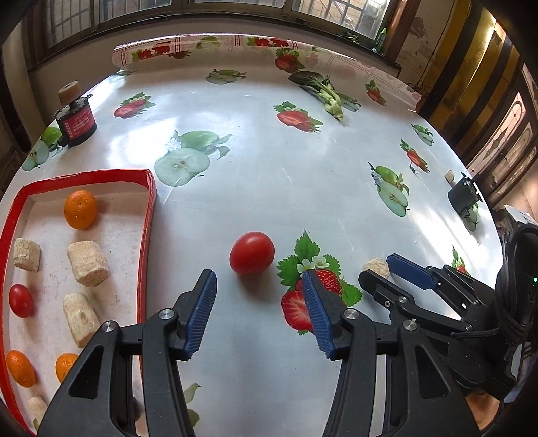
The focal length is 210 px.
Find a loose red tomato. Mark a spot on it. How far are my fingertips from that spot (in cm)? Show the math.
Where the fingertips would meet: at (258, 274), depth ~ 13.1 cm
Loose red tomato: at (252, 253), depth ~ 14.0 cm
Forward = object depth - fingertip depth = 14.0 - 13.1 = 0.9 cm
Right of the fingertips ~ -0.4 cm
Down from the fingertips ~ -1.2 cm
Distance = sqrt(forward**2 + right**2 + down**2) = sqrt(0.9**2 + (-0.4)**2 + (-1.2)**2) = 1.6 cm
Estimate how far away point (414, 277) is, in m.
0.152
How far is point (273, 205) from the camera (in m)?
0.195
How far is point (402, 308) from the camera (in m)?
0.105
